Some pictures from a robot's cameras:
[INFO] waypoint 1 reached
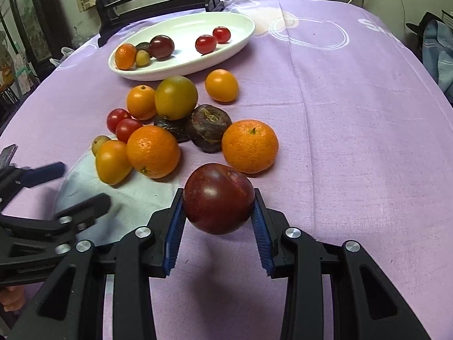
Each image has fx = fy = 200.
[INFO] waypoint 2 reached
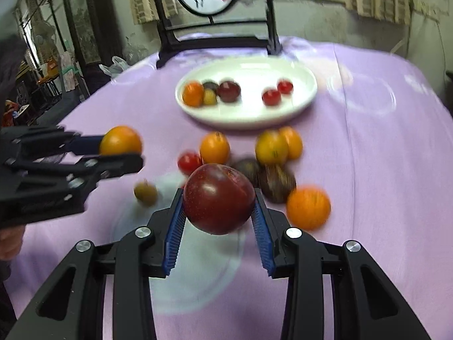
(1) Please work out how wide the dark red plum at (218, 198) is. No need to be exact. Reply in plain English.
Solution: 4cm
